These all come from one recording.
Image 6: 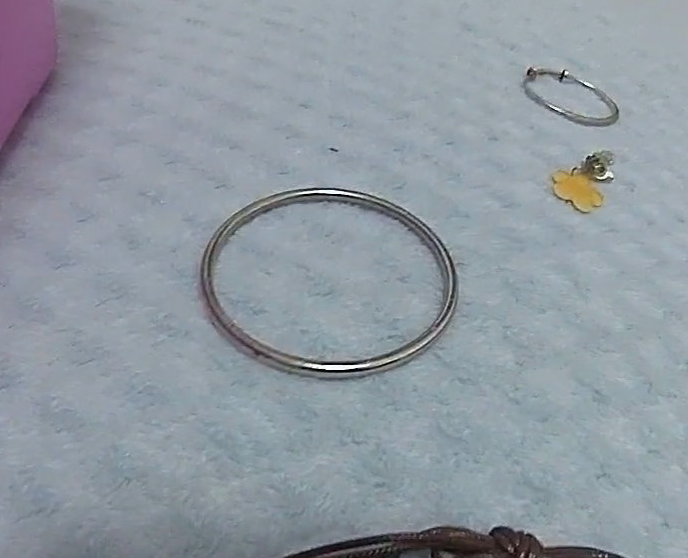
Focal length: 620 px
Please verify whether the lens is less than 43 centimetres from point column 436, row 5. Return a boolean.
True
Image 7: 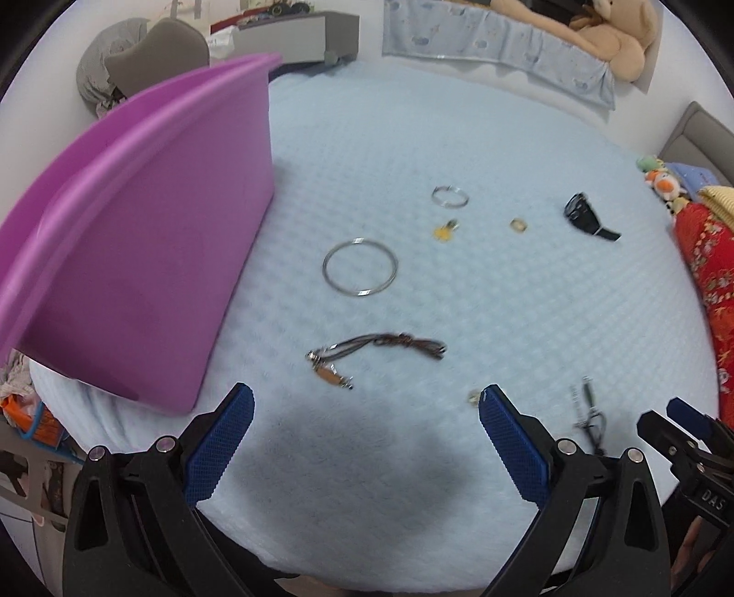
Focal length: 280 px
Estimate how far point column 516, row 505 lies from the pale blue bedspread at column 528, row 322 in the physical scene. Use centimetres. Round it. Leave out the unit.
17
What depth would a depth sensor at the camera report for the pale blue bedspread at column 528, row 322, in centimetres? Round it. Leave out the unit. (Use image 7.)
25
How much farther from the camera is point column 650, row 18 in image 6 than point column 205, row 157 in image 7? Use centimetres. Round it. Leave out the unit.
25
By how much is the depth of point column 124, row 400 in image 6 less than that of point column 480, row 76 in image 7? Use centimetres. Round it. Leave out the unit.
74
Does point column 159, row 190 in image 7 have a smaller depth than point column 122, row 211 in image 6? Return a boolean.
True
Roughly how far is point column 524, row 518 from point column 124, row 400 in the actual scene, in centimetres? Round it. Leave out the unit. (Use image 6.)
10
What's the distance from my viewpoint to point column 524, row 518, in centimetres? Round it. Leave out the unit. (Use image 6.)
13
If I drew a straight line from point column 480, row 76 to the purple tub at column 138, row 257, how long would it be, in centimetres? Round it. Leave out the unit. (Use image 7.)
142
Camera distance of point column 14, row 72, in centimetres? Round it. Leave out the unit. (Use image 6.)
19
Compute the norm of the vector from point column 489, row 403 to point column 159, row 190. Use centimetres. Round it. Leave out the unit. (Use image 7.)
19
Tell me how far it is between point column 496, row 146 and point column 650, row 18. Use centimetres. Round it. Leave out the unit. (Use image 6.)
29
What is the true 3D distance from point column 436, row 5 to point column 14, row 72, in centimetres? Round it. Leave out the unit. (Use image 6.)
22
